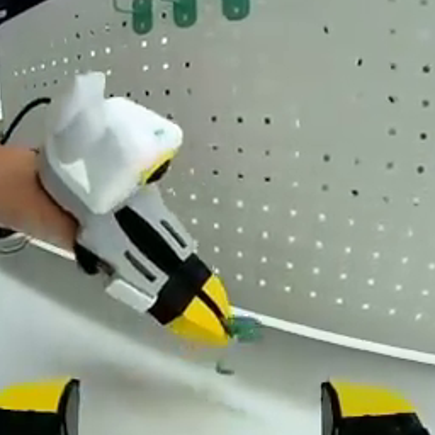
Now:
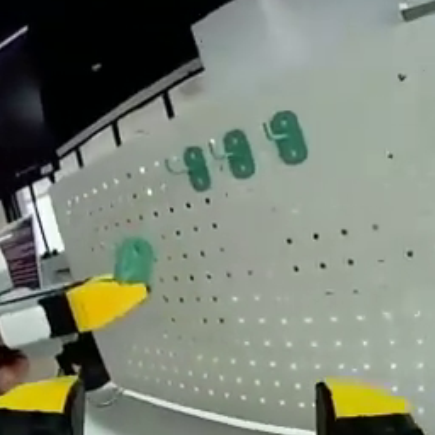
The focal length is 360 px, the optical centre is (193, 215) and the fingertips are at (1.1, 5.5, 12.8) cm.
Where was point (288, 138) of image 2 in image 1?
out of view
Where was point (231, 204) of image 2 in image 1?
[167, 50]
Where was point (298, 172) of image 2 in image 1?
[237, 28]
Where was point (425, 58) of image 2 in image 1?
out of view
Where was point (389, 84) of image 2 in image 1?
out of view
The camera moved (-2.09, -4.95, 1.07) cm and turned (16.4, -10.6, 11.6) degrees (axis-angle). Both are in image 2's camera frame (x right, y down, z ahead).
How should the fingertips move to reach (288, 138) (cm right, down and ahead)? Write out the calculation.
In image 1: out of view, so can't triangulate
Estimated depth ≈ 28.7 cm
Right of the camera ≈ 7.9 cm
Down from the camera ≈ -6.4 cm
From the fingertips = (right, down, depth) - fingertips = (7.9, -6.4, 28.7) - (1.1, 5.5, 12.8) = (6.8, -11.9, 15.9) cm
Is that point where the fingertips would close? no
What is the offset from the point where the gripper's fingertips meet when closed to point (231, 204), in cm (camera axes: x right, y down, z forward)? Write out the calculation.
In image 1: (167, 50)
Lens distortion: too large to triangulate
Estimated depth ≈ 33.8 cm
Right of the camera = (x - centre x) × depth / focal length = (231 - 193) × 33.8 / 360 = 3.6 cm
Down from the camera = (y - centre y) × depth / focal length = (204 - 215) × 33.8 / 360 = -1.0 cm
From the fingertips = (right, down, depth) - fingertips = (3.6, -1.0, 33.8) - (1.1, 5.5, 12.8) = (2.5, -6.5, 21.0) cm
Is that point where the fingertips would close? no
